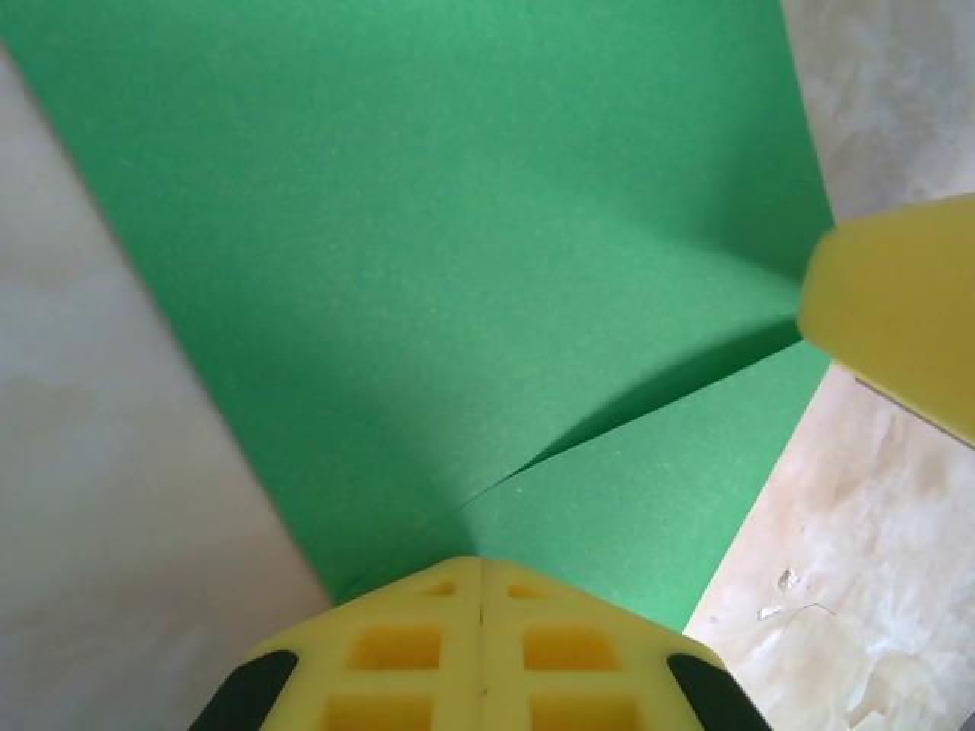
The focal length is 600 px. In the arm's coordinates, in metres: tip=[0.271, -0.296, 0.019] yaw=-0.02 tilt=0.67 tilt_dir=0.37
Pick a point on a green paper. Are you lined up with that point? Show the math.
Green paper: at (442, 236)
Spot straight below the gripper: (462, 573)
Error right in the picture ~ -0.004 m
Error up in the picture ~ 0.054 m
Picture right, in the arm's axes = (cos(yaw), sin(yaw)) = (cos(-0.02), sin(-0.02)) = (1.000, -0.020)
Picture up, in the arm's axes = (-sin(yaw), cos(yaw)) = (0.020, 1.000)
Move = error right * picture right + error up * picture up = -0.004 * (1.000, -0.020) + 0.054 * (0.020, 1.000) = (-0.003, 0.054) m
New position = tip + move = (0.271, -0.296) + (-0.003, 0.054) = (0.268, -0.242) m
Distance to move = sqrt((-0.003)**2 + 0.054**2) = 0.054 m
Lined up (within 0.02 m)? 0.054 >= 0.02, so no
